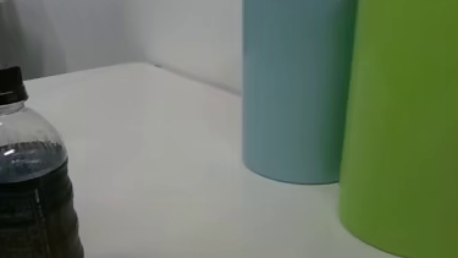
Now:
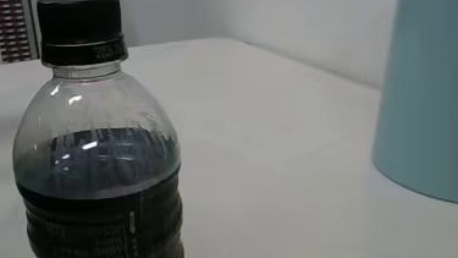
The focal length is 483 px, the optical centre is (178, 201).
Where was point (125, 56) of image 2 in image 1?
[26, 98]
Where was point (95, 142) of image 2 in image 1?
[11, 150]
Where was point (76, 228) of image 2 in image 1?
[2, 200]
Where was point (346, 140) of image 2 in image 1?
[225, 143]
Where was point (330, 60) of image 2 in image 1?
[223, 79]
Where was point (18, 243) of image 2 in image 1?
out of view
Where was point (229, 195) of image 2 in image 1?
[129, 190]
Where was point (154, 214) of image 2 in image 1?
[50, 191]
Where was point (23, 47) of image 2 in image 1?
out of view
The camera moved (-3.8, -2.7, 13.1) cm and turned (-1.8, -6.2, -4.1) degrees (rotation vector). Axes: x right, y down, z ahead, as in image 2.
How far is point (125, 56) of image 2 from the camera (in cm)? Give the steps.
In image 1: (26, 98)
Lens distortion: small
Without the rotation = (26, 98) rotated by (1.8, 6.2, 4.1) degrees = (89, 76)
Shift in x = 89 - 125 = -36 px
Pixels from centre = 89 - 178 = -89 px
Depth = (focal length * move right - pixels from centre * move ahead) / shift = (483 * (-3.8) - (-89) * 13.1) / (-36) = (-1835.4 - (-1165.9)) / (-36) = -669.5 / (-36) = 18.6 cm
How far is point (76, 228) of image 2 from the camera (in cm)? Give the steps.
In image 1: (2, 200)
Lens distortion: small
Without the rotation = (2, 200) rotated by (1.8, 6.2, 4.1) degrees = (60, 175)
Shift in y = 175 - 228 = -53 px
Pixels from centre = 175 - 201 = -26 px
Depth = (focal length * move down - pixels from centre * move ahead) / shift = (483 * (-2.7) - (-26) * 13.1) / (-53) = (-1304.1 - (-340.6)) / (-53) = -963.5 / (-53) = 18.2 cm
